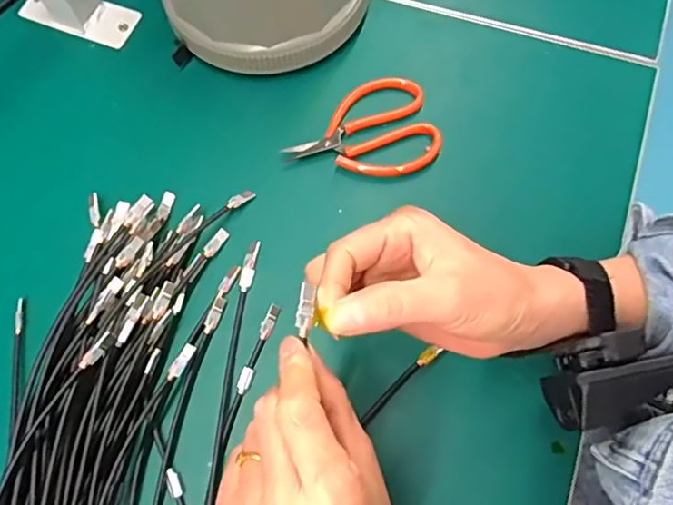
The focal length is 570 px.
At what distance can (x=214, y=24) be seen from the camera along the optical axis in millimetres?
411

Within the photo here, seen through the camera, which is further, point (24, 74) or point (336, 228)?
point (24, 74)

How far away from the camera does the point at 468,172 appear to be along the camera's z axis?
16.85 inches

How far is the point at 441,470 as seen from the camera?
361mm

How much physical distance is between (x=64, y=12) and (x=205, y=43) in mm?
126

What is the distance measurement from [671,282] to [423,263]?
15.4cm

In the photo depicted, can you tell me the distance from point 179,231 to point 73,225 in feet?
0.574

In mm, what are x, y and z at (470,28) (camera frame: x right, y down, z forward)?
(107, -179, 455)

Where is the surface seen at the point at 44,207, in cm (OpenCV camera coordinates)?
(-25.6, -3.9, 49.7)

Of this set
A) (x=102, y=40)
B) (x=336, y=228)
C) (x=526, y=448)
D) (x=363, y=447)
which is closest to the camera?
(x=363, y=447)

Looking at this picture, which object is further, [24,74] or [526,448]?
[24,74]

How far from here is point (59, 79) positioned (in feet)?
1.550

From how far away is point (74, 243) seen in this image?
0.516 m

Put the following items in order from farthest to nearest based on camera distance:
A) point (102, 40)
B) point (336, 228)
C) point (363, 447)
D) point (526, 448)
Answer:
1. point (102, 40)
2. point (336, 228)
3. point (526, 448)
4. point (363, 447)

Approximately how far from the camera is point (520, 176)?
42.9cm

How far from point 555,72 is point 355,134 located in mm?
168

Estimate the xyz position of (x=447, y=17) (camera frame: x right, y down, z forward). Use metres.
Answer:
(0.090, -0.190, 0.459)

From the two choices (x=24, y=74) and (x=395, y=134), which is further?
(x=24, y=74)

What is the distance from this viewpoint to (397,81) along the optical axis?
1.420 ft

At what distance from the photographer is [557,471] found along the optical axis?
0.351 m

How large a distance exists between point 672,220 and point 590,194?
2.94 inches

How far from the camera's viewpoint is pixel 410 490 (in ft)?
1.173

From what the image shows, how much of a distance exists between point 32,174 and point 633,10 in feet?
1.797
